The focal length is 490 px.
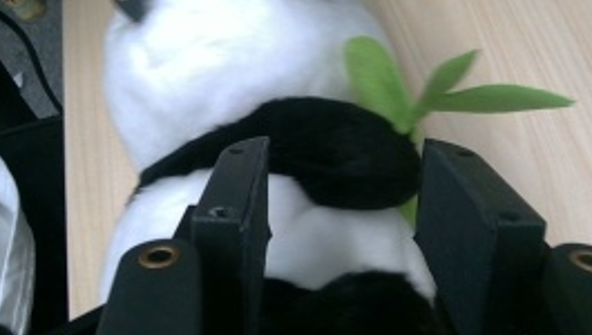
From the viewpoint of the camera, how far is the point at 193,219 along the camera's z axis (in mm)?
73

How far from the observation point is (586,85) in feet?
0.91

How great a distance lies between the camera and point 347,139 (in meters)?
0.15

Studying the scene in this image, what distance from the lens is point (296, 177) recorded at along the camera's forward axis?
151 mm

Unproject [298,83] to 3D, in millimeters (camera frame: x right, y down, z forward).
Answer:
(1, -28, 158)

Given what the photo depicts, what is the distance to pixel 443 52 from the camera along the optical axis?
294 mm

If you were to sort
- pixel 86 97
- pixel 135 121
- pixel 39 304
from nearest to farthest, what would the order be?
1. pixel 135 121
2. pixel 86 97
3. pixel 39 304

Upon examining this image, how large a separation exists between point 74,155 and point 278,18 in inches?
7.62

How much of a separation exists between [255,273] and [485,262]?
36 mm

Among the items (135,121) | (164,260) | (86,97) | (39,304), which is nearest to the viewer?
(164,260)

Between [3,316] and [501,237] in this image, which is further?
[3,316]

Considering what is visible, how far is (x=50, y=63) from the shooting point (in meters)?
1.15

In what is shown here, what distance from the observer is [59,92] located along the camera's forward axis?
110.9 centimetres

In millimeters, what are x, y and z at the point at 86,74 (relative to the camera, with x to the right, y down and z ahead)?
(-138, -61, 314)

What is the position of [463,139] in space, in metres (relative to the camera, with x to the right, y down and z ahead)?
(0.095, -0.016, 0.273)

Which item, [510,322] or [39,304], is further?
[39,304]

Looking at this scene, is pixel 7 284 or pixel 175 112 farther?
pixel 7 284

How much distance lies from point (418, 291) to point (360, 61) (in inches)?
2.99

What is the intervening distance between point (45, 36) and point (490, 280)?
1322mm

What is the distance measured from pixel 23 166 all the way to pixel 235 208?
1.307ft

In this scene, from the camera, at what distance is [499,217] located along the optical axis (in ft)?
0.24

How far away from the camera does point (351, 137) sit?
0.488ft

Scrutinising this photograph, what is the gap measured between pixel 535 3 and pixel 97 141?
28.7 centimetres
